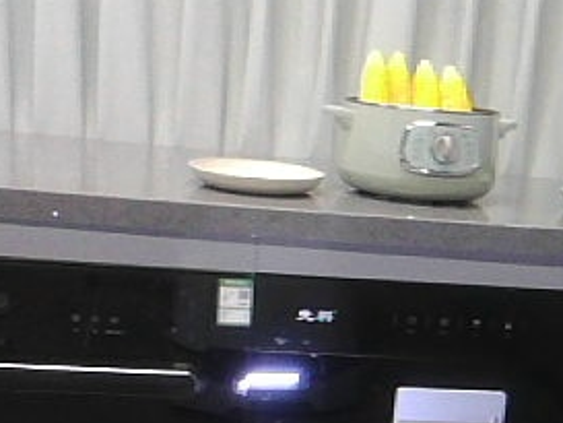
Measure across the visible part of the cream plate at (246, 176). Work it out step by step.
True size ≈ 18.1 cm
Edges: (191, 172), (321, 182)
Size in the image = sqrt((321 - 191)^2 + (182 - 172)^2) = 130 px
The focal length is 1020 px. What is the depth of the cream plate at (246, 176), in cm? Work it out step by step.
Distance from the camera = focal length * true size / size in the image = 1020 * 18.1 / 130 = 142.0 cm
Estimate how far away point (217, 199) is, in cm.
136.1
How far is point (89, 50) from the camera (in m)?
1.841
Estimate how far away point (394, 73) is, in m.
1.595
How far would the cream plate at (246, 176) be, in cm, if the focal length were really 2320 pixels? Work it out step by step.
Distance from the camera = focal length * true size / size in the image = 2320 * 18.1 / 130 = 323.0 cm
